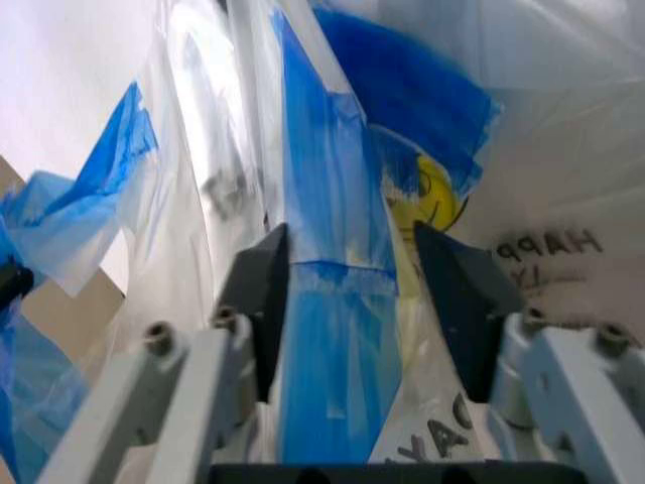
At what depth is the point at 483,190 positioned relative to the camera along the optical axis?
0.679 feet

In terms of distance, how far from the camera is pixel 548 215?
0.633 ft

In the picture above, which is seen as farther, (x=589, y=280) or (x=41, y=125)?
(x=41, y=125)

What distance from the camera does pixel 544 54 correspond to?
0.502 feet

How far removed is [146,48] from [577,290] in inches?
16.47

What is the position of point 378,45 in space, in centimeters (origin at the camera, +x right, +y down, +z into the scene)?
(3.1, -8.0, 17.6)

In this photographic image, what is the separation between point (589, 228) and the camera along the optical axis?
18.2 centimetres

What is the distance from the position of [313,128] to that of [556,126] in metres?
0.123

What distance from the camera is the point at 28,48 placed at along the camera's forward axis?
46.0 cm

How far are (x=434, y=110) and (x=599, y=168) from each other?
0.083 meters

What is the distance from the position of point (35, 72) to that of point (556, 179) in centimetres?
65.5

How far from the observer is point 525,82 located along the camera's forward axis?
6.40 inches

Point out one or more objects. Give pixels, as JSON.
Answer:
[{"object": "bag", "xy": [333, 192]}]

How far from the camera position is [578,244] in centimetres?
19.1

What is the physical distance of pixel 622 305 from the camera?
0.193 meters

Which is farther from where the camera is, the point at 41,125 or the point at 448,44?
the point at 41,125

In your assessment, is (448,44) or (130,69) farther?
(130,69)

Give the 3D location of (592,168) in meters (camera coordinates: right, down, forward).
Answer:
(0.139, -0.029, 0.165)
